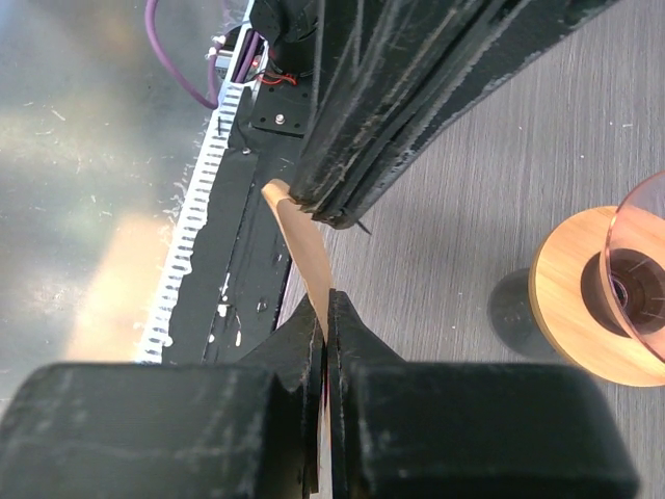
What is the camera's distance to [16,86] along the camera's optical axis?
0.487 metres

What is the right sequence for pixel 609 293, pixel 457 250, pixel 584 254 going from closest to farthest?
pixel 609 293 < pixel 584 254 < pixel 457 250

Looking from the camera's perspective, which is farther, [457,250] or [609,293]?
[457,250]

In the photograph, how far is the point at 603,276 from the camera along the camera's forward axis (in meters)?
0.217

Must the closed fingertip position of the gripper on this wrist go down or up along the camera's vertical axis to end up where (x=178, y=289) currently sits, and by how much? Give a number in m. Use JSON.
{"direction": "down", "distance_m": 0.024}

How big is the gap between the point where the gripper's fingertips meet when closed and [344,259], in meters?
0.271

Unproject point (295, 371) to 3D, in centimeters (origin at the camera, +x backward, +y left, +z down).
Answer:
(-7.5, 0.7, 2.3)

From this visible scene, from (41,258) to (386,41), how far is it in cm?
47.6

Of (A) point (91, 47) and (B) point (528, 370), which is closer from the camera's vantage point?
(B) point (528, 370)

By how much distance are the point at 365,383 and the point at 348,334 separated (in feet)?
0.209

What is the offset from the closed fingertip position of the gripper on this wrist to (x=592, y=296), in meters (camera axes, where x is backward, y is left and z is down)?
(-0.105, -0.166, 0.012)

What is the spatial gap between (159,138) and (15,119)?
0.180 m

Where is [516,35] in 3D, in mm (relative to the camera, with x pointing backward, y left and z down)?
(-87, -40, -46)

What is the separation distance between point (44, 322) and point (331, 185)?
1.426 feet

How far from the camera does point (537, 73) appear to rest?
0.469m

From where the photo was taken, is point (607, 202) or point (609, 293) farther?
point (607, 202)

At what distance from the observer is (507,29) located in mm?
86

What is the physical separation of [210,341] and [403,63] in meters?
0.368

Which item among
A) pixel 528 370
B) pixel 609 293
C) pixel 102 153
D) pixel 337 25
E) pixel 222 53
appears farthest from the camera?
pixel 222 53

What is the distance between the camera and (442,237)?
42.3cm

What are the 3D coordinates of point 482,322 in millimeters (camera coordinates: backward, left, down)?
(-399, -146, 72)

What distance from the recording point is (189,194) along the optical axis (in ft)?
1.455

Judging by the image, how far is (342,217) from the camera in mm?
119

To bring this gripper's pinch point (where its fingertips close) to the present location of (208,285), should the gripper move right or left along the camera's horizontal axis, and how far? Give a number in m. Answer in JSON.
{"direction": "left", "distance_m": 0.126}

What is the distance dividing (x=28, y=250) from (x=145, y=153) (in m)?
0.161

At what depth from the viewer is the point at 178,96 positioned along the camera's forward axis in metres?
0.476

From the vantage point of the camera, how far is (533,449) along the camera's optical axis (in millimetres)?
31
